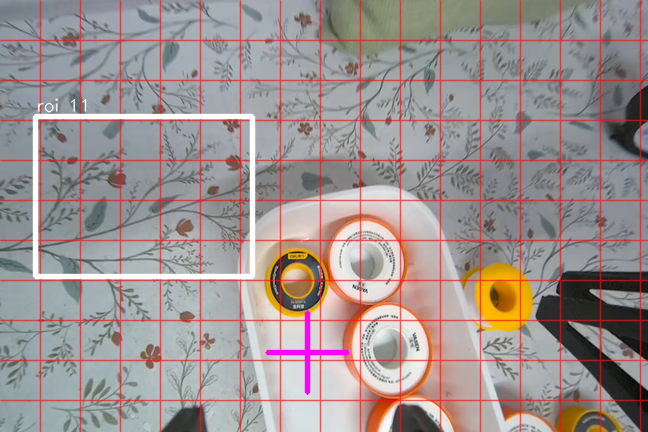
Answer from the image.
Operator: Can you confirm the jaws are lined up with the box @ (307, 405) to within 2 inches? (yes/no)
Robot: no
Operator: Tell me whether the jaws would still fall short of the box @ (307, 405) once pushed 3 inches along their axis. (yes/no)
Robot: yes
